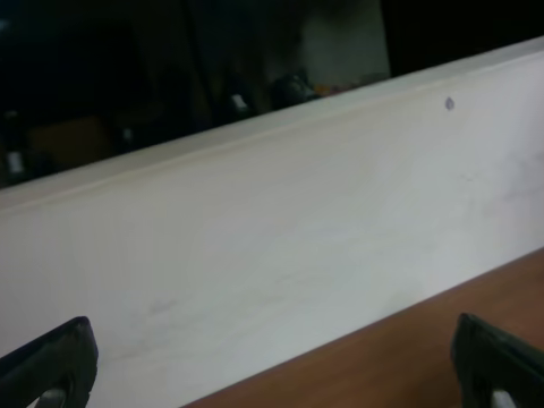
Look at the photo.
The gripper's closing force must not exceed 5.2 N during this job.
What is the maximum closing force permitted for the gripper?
5.2 N
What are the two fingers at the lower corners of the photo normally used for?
Gripping and holding objects
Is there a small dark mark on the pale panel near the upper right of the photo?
Yes, there is.
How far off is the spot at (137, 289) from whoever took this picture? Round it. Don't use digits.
Twenty-one inches.
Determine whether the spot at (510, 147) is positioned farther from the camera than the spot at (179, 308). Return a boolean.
True
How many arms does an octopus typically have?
Eight arms
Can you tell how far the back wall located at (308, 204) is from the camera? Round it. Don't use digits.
Twenty-two inches.
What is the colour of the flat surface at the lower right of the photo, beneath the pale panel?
The surface is brown.
